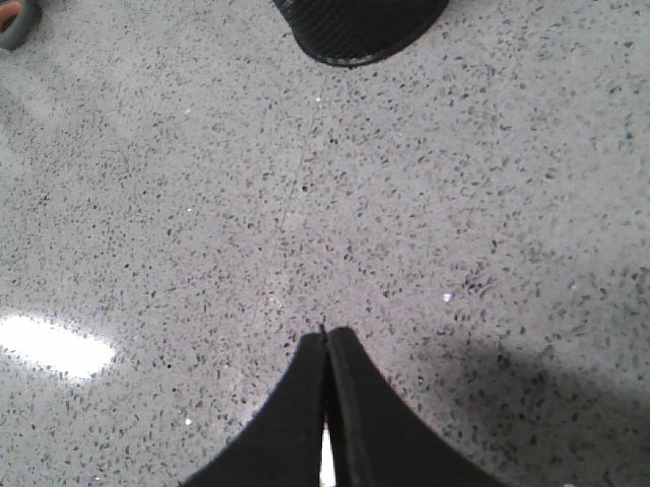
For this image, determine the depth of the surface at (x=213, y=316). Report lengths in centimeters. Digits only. 21.5
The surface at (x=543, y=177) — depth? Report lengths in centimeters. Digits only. 17.5
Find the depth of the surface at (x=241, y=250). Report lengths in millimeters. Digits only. 221
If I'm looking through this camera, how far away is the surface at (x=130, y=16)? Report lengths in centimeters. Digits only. 32.1
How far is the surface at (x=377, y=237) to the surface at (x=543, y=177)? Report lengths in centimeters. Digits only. 6.3
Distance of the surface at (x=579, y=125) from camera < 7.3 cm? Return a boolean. False
